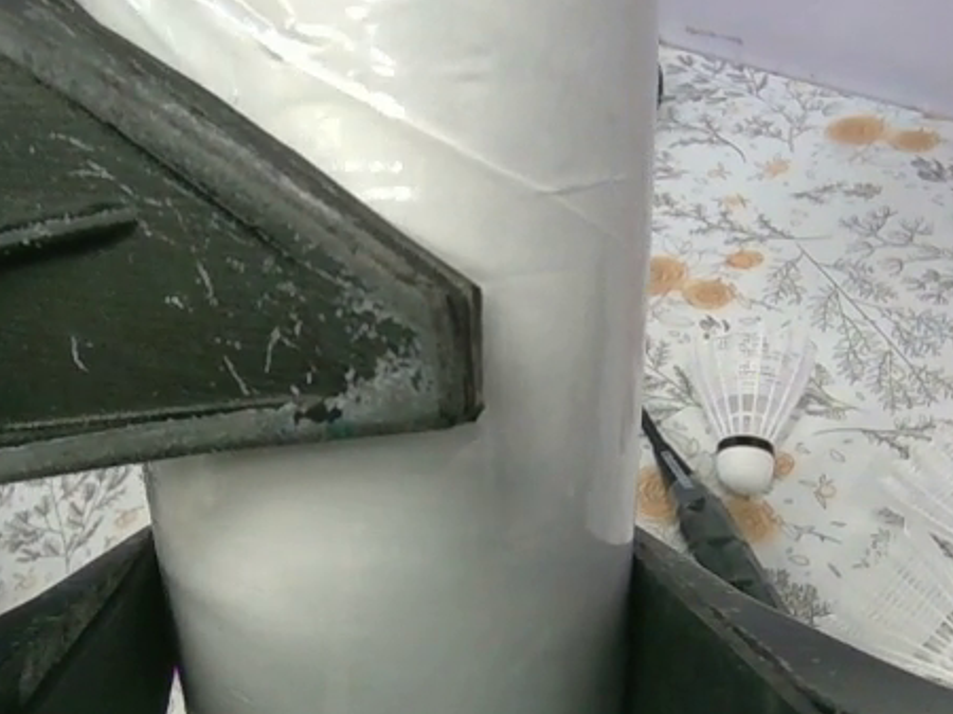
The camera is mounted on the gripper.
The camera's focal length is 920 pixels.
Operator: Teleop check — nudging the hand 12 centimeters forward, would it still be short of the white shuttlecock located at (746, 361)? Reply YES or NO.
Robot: YES
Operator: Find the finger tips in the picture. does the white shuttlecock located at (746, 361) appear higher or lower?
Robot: higher
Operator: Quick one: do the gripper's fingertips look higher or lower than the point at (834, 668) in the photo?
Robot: higher
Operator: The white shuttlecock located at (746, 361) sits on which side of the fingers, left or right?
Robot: right
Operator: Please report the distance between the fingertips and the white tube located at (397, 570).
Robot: 0.050 meters
